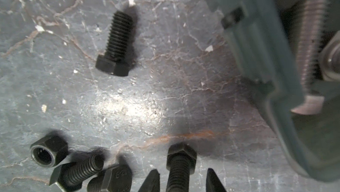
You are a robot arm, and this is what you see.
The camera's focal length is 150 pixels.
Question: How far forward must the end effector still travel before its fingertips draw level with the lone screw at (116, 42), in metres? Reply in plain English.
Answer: Along where the gripper points, the separation between its tips and the lone screw at (116, 42) is 0.024 metres.

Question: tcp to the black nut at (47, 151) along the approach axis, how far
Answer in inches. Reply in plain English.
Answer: Projected onto the approach axis, the distance from the fingertips to the black nut at (47, 151) comes to 0.8 inches.

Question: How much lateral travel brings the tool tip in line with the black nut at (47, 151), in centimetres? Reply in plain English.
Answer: The horizontal offset in the image from the tool tip to the black nut at (47, 151) is 10.0 centimetres left.

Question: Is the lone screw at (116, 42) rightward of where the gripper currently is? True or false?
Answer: False

